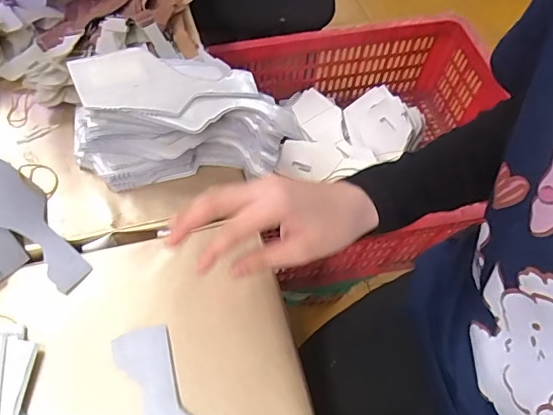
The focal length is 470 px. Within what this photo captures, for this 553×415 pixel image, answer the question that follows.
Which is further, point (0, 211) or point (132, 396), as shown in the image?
point (0, 211)

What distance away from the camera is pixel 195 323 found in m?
0.405

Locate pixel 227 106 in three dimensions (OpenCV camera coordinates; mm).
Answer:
(-51, -100, 466)

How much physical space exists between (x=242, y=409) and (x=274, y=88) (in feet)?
2.295

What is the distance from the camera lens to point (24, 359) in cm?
36.5

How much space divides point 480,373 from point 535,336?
2.19 inches

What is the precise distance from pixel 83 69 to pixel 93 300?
220 mm

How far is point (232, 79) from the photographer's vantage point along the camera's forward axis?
0.484 m

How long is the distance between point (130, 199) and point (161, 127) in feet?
0.267

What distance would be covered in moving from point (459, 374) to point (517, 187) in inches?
7.06

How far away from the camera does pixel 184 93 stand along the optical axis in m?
0.446

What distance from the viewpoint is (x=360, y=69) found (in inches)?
37.88

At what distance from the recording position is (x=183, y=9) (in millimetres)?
593

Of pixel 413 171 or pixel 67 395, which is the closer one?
pixel 67 395

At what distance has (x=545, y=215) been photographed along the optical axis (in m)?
0.292

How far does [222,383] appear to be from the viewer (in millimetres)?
381

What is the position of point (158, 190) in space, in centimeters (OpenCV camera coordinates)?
(-12.4, -1.8, 47.0)

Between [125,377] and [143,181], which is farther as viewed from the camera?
[143,181]

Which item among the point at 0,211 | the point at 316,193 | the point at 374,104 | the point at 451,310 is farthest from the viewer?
the point at 374,104

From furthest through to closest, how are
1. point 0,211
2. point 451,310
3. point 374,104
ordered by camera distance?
point 374,104 > point 451,310 > point 0,211

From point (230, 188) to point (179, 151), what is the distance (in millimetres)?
126

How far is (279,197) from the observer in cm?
33.8

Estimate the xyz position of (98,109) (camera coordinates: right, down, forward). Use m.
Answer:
(-0.163, -0.090, 0.412)
